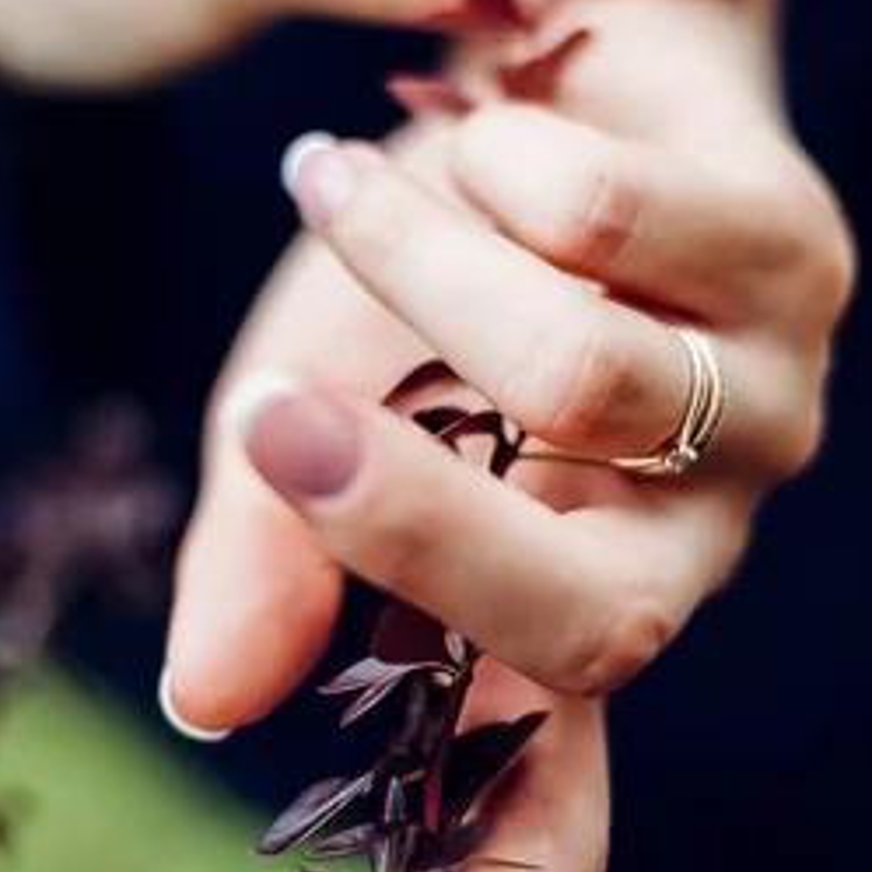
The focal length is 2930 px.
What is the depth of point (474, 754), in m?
0.383
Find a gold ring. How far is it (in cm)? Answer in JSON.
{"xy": [695, 414], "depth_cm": 44.4}
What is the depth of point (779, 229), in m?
0.458
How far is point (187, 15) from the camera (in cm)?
63.7
